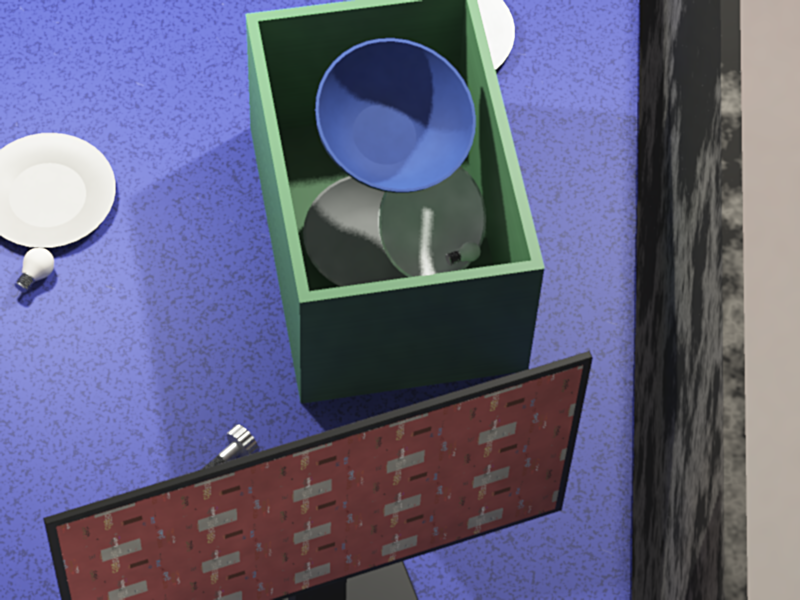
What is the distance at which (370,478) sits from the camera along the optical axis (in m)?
2.226

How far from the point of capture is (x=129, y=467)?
2.622 meters

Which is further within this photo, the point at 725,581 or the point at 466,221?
the point at 466,221

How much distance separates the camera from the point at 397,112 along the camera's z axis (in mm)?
2684

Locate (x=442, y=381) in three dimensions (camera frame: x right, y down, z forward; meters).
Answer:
(0.048, 0.091, 2.685)

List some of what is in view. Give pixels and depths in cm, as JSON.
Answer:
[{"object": "bolt", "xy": [236, 446], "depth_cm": 260.9}]

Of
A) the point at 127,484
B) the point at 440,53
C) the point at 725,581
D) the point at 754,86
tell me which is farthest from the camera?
the point at 754,86

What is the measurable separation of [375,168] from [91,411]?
41.5cm

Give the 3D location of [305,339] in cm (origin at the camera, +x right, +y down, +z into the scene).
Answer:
(-10.1, 4.2, 254.8)

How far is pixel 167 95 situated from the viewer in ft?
9.449

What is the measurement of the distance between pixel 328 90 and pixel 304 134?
223 millimetres

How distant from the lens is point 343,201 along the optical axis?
9.142 feet

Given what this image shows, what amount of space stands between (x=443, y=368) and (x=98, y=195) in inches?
18.29

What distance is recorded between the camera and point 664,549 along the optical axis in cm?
257.4

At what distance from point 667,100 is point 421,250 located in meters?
0.384

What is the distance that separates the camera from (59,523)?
2.082 m

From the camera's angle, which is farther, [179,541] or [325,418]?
[325,418]

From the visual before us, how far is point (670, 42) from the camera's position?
2896mm
